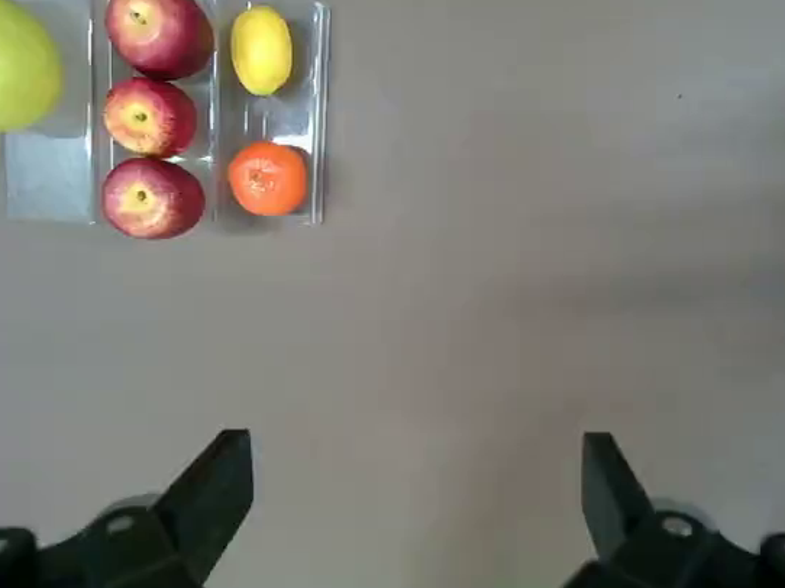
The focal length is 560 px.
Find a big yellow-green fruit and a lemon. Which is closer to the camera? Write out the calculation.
Big yellow-green fruit: pixel (21, 64), depth ~ 40.7 cm
Lemon: pixel (261, 49), depth ~ 53.1 cm
Depths: 40.7 < 53.1
Answer: big yellow-green fruit
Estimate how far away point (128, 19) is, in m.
0.450
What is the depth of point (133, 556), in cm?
8.7
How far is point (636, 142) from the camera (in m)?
0.615
